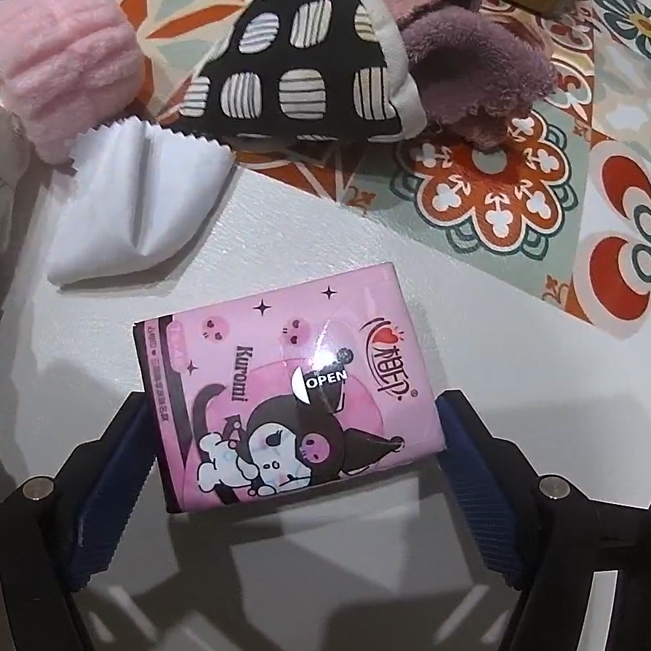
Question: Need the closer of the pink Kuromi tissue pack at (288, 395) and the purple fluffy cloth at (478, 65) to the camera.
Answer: The pink Kuromi tissue pack

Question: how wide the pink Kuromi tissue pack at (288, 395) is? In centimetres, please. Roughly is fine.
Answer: 7 cm

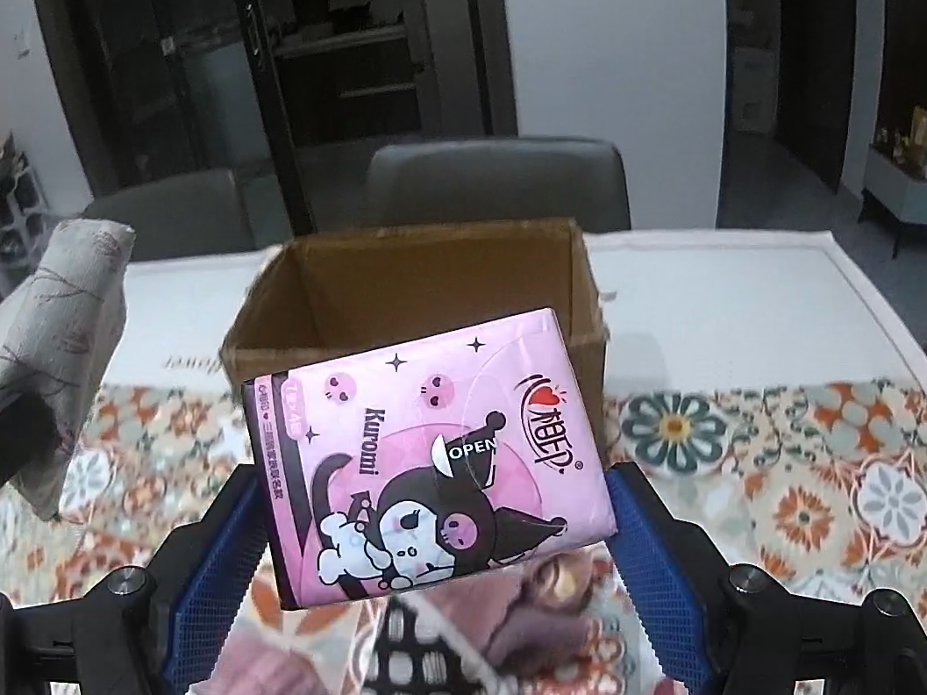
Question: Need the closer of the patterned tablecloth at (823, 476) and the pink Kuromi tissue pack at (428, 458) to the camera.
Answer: The pink Kuromi tissue pack

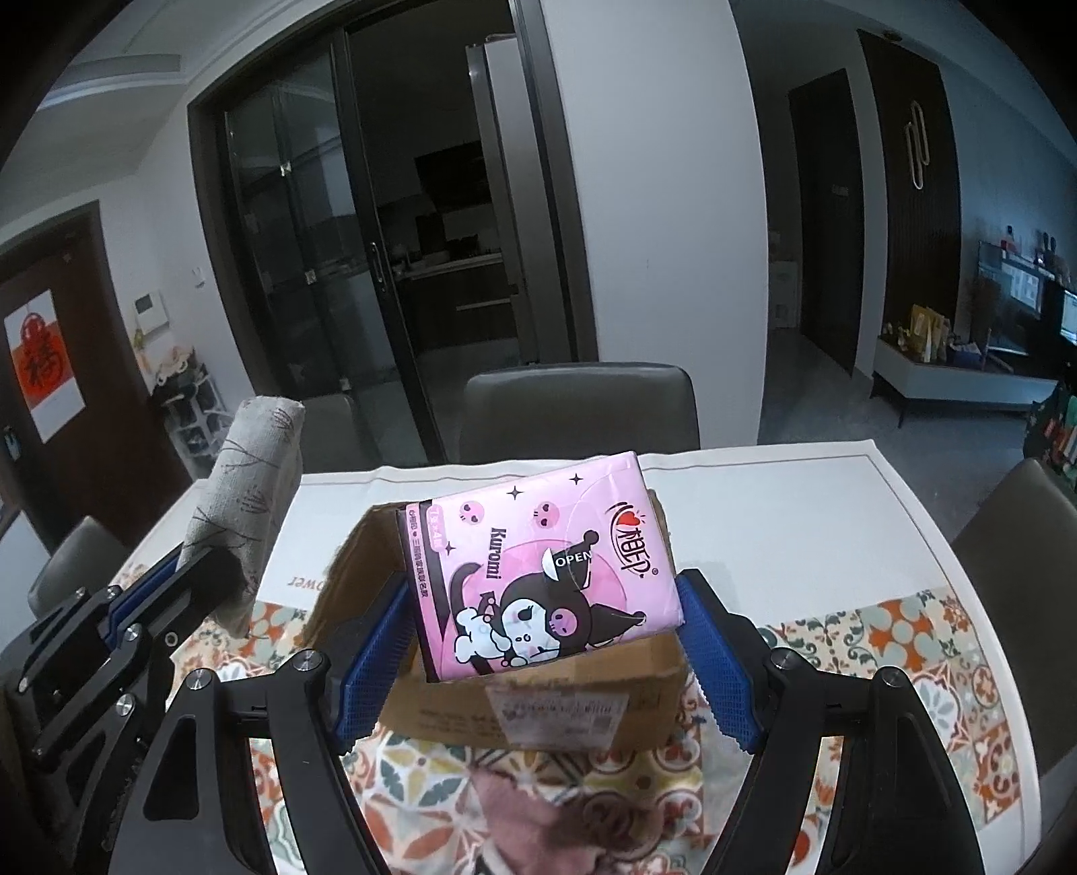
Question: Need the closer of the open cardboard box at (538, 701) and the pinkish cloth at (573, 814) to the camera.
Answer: The open cardboard box

